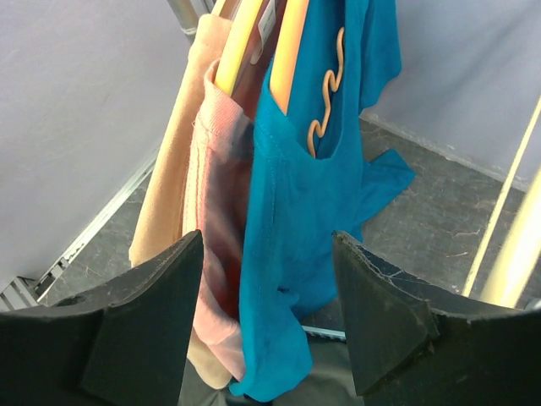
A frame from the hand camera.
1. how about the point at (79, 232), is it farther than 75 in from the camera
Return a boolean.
false
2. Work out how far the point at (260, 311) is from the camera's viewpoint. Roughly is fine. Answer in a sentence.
The camera is 8 in from the point at (260, 311).
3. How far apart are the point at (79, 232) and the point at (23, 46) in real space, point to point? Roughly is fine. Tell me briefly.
~16 in
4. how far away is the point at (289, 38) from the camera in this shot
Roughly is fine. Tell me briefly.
About 7 in.
